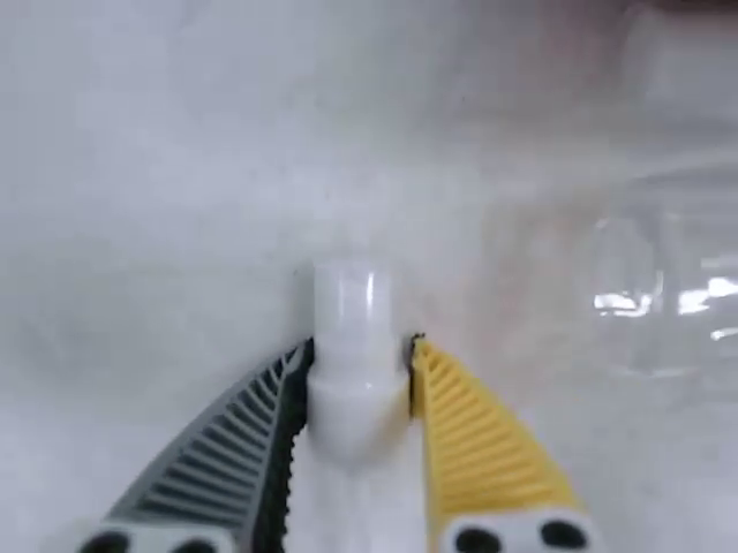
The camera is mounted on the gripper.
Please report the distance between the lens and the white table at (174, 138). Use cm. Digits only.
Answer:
11.9
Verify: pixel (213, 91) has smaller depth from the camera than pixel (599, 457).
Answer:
yes
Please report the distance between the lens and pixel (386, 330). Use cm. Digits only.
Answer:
11.4
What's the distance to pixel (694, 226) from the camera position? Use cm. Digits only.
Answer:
12.3
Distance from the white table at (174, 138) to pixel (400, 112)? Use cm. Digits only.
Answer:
5.2
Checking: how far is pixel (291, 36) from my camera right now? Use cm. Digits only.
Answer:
11.3
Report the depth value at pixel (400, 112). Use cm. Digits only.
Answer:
11.7
